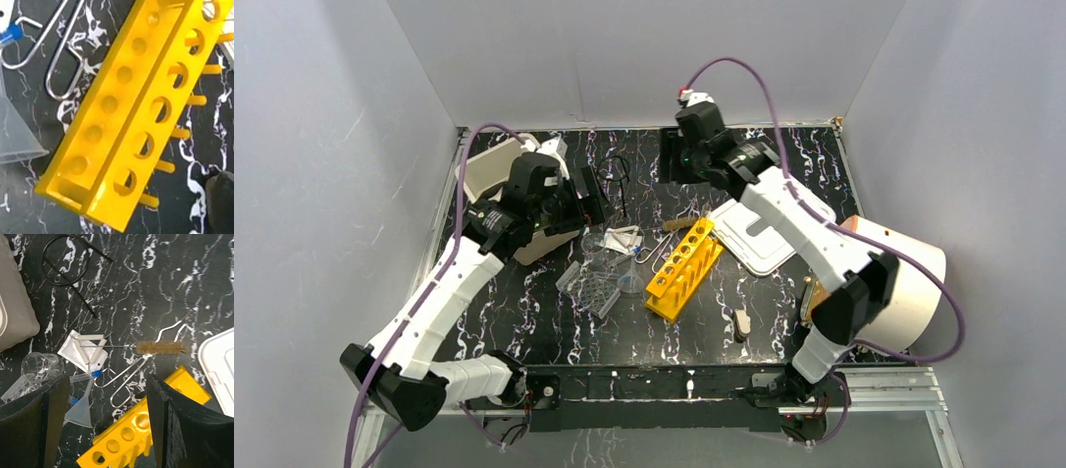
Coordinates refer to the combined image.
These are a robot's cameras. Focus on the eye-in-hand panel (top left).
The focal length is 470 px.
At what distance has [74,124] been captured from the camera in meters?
0.43

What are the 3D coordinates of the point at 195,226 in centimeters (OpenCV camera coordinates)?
(8.6, 12.1, 52.9)

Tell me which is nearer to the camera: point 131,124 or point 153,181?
point 131,124

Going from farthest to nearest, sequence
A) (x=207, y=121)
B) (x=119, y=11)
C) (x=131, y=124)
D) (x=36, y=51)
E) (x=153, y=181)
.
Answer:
(x=207, y=121) > (x=153, y=181) > (x=119, y=11) > (x=36, y=51) > (x=131, y=124)

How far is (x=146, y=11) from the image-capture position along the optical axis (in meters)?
0.45

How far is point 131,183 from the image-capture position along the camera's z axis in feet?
1.22

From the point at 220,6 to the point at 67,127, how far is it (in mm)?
169

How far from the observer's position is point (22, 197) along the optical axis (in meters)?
0.41

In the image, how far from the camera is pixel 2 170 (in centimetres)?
40.3

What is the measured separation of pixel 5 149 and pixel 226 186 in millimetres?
254

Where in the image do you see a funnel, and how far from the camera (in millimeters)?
(5,132), 368 millimeters

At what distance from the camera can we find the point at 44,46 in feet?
1.36

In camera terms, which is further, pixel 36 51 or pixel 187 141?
pixel 187 141

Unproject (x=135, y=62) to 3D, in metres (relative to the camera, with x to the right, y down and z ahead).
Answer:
(0.016, -0.051, 0.445)

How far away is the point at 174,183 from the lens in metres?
0.51

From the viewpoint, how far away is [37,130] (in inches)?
16.41

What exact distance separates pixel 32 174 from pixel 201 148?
0.20 m

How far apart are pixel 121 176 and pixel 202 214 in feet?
0.67
